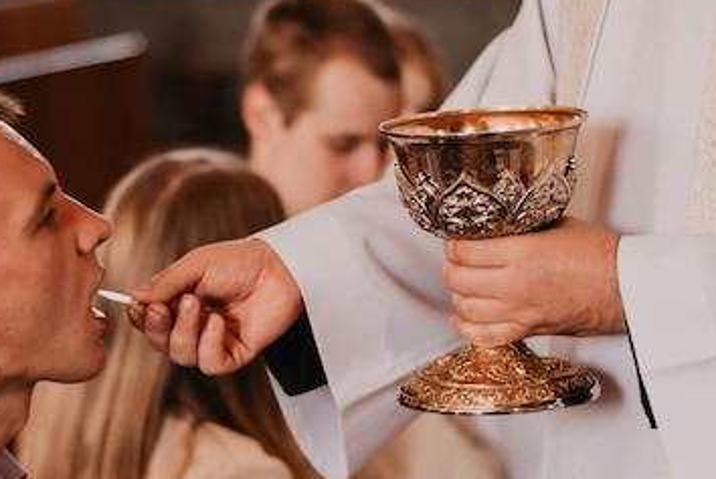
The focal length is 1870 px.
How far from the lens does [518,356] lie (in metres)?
2.12

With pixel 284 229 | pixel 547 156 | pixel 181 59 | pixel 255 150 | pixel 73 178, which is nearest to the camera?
pixel 547 156

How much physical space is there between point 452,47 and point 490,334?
10.7 metres

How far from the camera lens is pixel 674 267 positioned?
211 cm

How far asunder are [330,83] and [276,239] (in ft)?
5.48

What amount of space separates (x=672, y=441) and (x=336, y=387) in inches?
18.9

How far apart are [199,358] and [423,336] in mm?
323

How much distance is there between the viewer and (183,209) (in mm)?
3061

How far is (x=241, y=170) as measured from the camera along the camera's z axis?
3169 millimetres

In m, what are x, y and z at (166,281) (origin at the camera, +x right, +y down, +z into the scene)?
(-0.24, 0.05, 2.33)

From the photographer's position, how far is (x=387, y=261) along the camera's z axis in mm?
2453

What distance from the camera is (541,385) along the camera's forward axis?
208 cm

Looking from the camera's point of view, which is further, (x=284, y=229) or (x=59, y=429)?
(x=59, y=429)

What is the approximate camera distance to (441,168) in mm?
2031

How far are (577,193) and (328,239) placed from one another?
1.08ft

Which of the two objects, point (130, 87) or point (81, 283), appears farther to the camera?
point (130, 87)

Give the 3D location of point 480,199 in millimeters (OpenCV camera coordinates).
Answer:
(133, -44, 2043)

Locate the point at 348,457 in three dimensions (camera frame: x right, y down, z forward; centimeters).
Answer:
(-1, 29, 247)

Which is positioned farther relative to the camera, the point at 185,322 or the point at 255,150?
the point at 255,150

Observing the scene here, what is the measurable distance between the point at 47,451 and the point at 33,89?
17.6 feet

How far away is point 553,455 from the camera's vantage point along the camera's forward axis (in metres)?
2.43

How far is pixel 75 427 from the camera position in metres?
3.07

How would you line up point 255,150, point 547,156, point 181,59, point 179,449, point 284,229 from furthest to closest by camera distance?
point 181,59 → point 255,150 → point 179,449 → point 284,229 → point 547,156
